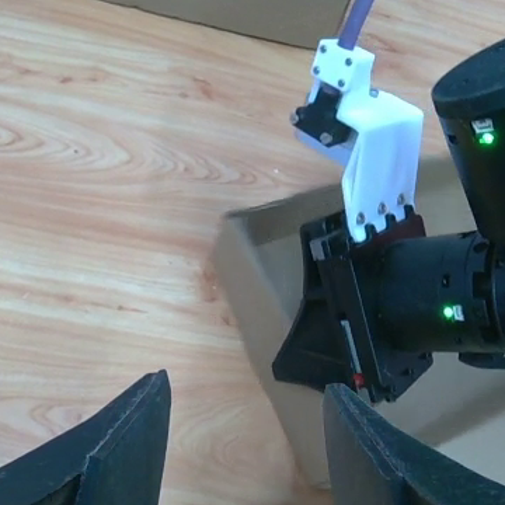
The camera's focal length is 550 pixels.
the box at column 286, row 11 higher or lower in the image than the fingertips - Higher.
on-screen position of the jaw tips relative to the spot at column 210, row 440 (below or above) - Above.
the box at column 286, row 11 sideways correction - Right: 26 mm.
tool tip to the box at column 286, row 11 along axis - 427 mm.
